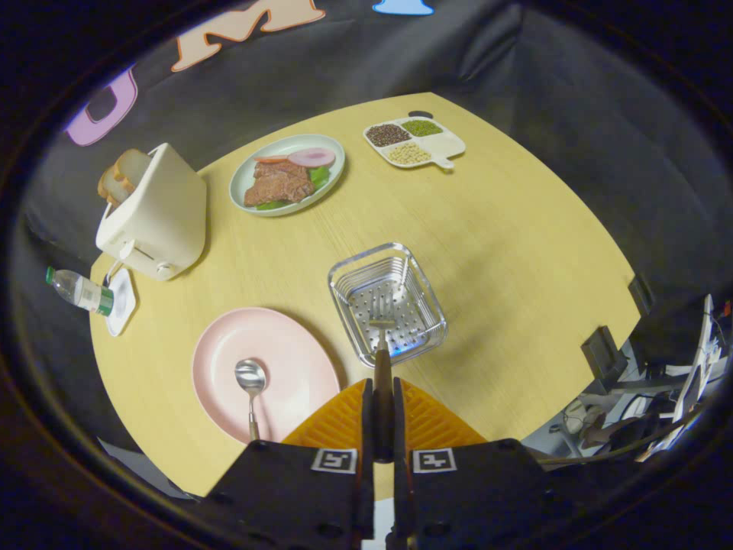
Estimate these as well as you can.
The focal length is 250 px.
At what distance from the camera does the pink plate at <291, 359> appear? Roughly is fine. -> 27 centimetres, roughly.
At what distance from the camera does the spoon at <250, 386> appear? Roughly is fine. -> 25 centimetres, roughly.
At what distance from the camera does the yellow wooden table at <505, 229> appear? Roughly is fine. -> 32 centimetres, roughly.
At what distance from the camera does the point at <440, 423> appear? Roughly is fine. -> 8 centimetres, roughly.
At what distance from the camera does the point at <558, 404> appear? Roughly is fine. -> 21 centimetres, roughly.
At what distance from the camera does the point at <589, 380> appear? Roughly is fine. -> 21 centimetres, roughly.
